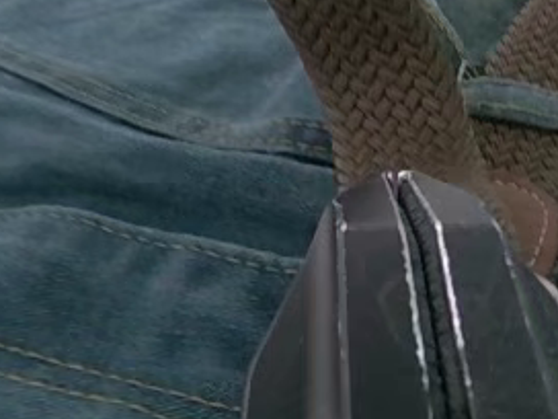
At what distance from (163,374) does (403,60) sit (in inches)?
2.84

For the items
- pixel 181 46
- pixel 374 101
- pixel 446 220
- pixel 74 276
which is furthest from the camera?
pixel 181 46

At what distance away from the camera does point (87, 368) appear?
14.9cm

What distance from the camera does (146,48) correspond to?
261mm

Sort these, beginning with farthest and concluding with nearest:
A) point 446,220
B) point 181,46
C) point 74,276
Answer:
point 181,46 > point 74,276 > point 446,220

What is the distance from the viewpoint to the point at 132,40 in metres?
0.265

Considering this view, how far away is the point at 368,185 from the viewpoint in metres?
0.084

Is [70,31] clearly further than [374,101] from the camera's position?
Yes

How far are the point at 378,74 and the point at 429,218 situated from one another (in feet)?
0.129

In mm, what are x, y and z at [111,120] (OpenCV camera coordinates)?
(-47, -25, 230)

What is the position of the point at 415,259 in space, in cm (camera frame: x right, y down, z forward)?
(1.2, 0.4, 7.1)

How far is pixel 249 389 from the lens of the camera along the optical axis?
67mm

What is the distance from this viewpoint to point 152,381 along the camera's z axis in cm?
14.5

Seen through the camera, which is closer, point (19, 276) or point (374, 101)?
point (374, 101)

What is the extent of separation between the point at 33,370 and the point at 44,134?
7.6 cm

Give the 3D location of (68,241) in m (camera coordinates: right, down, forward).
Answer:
(-0.044, 0.007, 0.173)

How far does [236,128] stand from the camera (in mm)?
215

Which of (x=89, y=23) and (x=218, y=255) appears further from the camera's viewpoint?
(x=89, y=23)

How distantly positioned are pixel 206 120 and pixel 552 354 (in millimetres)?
169

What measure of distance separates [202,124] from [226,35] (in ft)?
0.180

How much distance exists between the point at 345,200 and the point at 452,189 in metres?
0.011

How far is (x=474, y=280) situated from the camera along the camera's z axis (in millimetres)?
68

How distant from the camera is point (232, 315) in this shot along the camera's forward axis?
155mm
